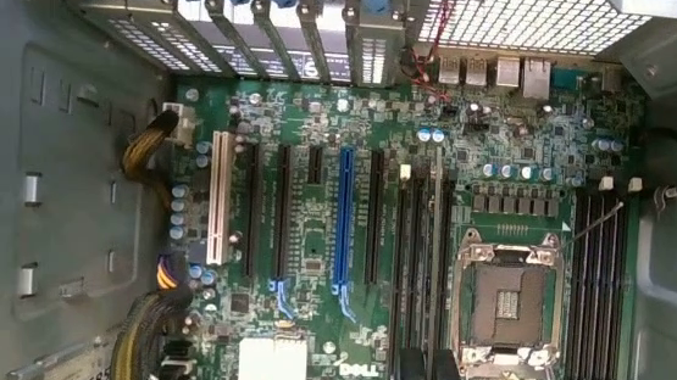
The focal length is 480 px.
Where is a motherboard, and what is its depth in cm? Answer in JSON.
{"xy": [354, 225], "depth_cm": 32.6}
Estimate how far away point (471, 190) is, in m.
0.33
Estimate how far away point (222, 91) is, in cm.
32.0
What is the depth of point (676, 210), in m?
0.31
